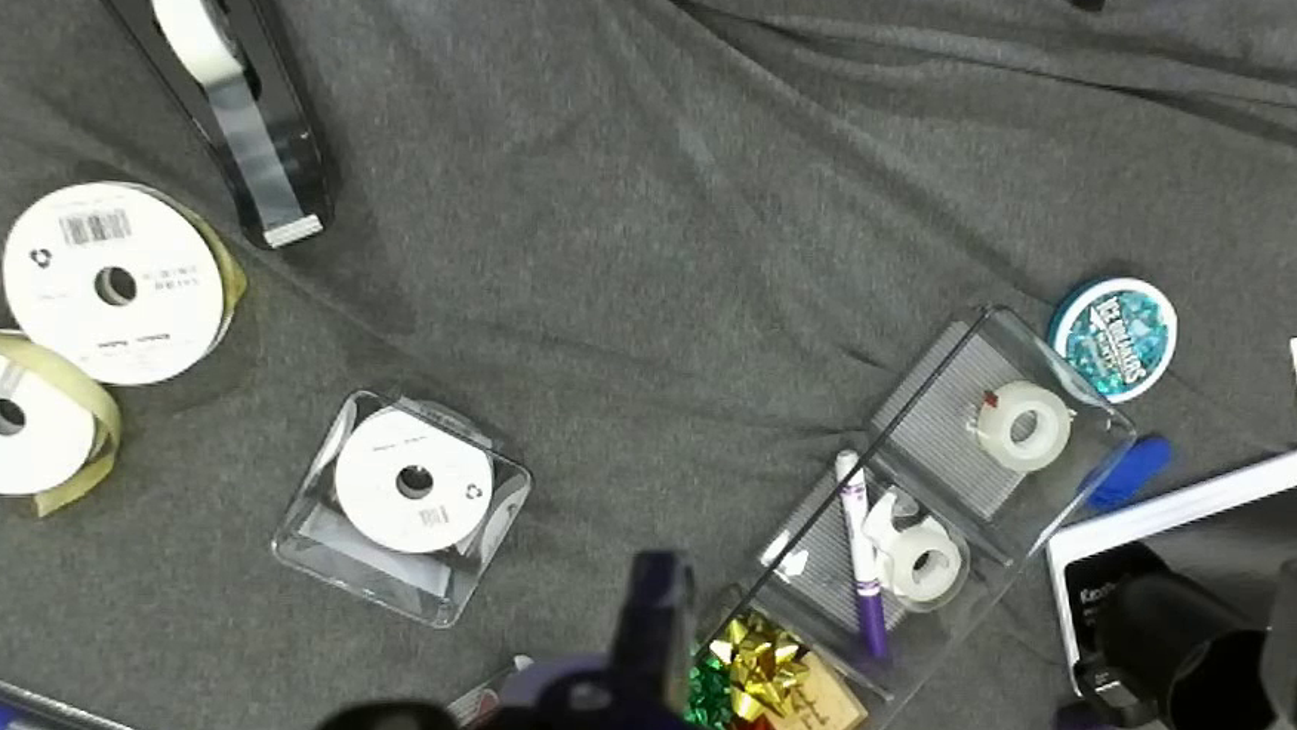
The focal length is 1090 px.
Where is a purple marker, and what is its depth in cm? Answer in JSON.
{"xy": [852, 480], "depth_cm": 65.4}
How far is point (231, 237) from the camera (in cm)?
56.7
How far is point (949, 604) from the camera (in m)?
0.69
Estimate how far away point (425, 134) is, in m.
0.56
